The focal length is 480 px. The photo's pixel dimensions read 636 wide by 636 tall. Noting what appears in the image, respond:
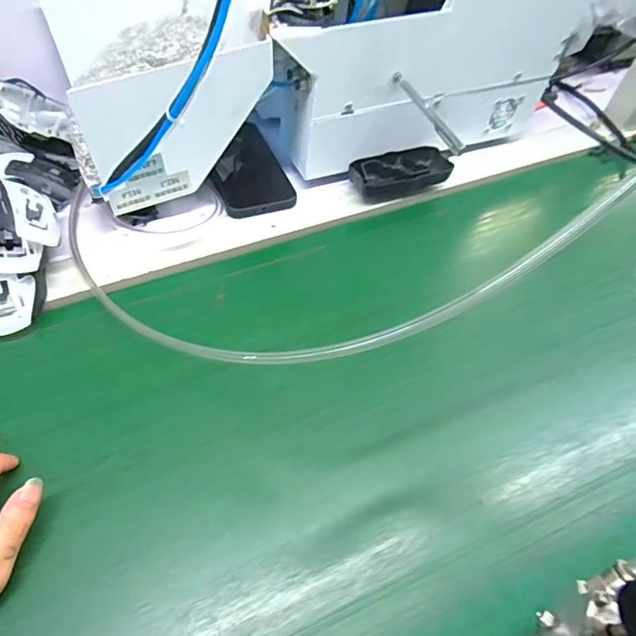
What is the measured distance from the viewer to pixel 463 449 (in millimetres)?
393

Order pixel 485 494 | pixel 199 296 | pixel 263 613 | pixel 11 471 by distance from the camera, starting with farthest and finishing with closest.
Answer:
pixel 199 296 → pixel 485 494 → pixel 11 471 → pixel 263 613

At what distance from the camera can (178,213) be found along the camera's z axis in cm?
52.7

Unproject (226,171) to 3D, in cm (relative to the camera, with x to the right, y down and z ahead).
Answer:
(-13.7, -20.8, 71.6)

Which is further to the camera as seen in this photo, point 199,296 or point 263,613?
point 199,296

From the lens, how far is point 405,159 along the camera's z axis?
58.4cm

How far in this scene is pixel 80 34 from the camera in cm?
53.9

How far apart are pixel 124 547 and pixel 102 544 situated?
16 millimetres

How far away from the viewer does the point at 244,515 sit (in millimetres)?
334

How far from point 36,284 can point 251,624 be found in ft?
1.112

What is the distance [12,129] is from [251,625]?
53.6 centimetres

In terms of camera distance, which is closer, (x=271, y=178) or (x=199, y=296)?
(x=199, y=296)

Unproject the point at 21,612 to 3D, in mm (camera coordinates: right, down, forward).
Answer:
(-193, 192, 271)

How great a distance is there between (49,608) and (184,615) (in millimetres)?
91

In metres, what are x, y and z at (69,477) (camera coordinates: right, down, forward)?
(-0.191, 0.122, 0.335)

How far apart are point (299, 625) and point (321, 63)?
46.1 cm

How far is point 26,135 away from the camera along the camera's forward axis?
0.509 metres

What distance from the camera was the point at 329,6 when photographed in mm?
445

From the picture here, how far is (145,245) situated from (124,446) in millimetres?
215

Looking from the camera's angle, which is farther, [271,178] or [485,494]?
[271,178]

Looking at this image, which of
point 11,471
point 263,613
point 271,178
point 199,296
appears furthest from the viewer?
point 271,178

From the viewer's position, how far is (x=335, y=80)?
1.601ft

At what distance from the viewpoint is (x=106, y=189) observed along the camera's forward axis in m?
0.427
